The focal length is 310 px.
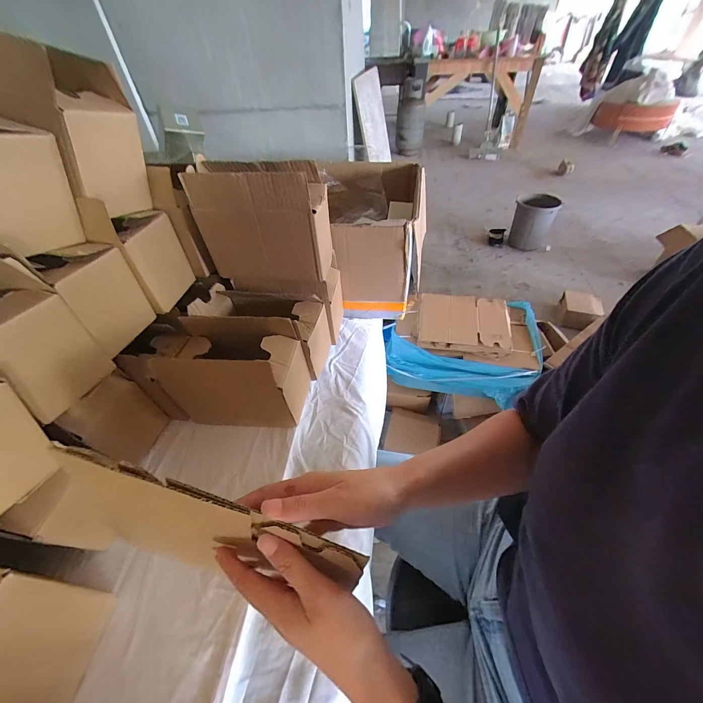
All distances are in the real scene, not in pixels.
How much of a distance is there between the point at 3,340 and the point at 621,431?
0.511 metres

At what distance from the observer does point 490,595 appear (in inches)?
15.64

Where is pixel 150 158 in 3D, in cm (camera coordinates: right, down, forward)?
(-43.2, -41.5, 66.9)

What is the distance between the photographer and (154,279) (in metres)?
0.434

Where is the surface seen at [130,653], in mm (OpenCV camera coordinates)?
(-241, 329, 339)

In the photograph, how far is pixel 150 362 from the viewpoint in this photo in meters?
0.412

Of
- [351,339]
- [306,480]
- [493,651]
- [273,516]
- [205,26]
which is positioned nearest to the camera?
[273,516]

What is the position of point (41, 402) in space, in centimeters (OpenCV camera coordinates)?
(-32.8, 5.4, 32.9)

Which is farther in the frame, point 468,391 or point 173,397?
point 468,391

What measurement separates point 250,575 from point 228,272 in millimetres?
422

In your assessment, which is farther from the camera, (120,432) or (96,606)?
(120,432)

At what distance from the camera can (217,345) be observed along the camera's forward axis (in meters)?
0.488

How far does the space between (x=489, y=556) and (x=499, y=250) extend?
214.9 cm

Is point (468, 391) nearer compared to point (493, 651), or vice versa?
point (493, 651)

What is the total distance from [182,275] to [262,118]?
69.3cm

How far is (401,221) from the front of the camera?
52.9 centimetres

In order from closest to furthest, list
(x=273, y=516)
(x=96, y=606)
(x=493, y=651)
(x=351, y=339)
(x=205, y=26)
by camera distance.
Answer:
(x=273, y=516) < (x=96, y=606) < (x=493, y=651) < (x=351, y=339) < (x=205, y=26)

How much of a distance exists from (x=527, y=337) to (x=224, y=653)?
0.982 metres

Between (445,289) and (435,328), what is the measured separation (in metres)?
1.040

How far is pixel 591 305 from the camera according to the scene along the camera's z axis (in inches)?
59.59

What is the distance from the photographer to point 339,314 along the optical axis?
0.670 metres

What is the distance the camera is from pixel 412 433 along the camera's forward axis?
1099mm

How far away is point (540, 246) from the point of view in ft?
6.959
